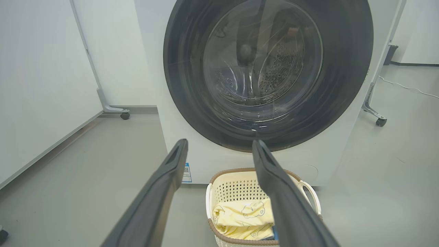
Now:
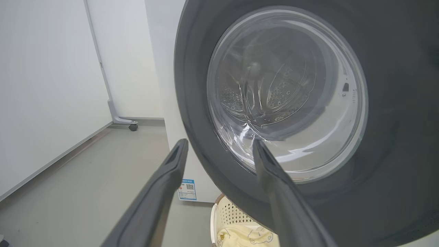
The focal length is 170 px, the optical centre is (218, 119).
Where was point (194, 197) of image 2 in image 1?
[190, 180]
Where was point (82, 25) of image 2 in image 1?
[65, 10]
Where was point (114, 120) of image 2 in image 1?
[104, 109]
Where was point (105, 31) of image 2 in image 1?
[89, 16]
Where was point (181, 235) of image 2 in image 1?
[179, 215]
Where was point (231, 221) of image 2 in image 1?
[225, 199]
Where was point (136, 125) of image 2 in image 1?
[128, 114]
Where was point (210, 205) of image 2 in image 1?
[205, 186]
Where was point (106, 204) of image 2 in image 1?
[103, 191]
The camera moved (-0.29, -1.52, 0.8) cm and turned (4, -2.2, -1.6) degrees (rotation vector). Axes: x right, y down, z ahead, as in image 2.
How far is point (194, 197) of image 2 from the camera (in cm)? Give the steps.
In image 1: (190, 180)
Lens distortion: small
Corrected for the turn = (190, 180) rotated by (-4, 2.2, 1.6) degrees = (194, 193)
Parallax in y = 193 - 197 = -4 px, too small to triangulate
Estimated depth ≈ 61.7 cm
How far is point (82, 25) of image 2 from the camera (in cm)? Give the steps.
In image 1: (65, 10)
Lens distortion: too large to triangulate
Estimated depth ≈ 93.5 cm
